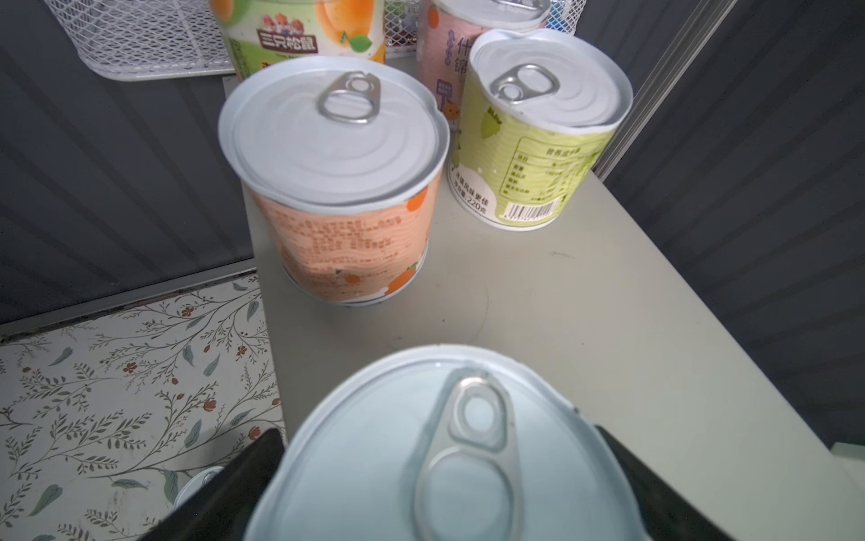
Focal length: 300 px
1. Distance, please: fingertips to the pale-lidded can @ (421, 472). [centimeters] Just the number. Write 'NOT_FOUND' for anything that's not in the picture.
3.6
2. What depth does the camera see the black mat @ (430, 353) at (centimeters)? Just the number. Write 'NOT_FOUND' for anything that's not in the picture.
NOT_FOUND
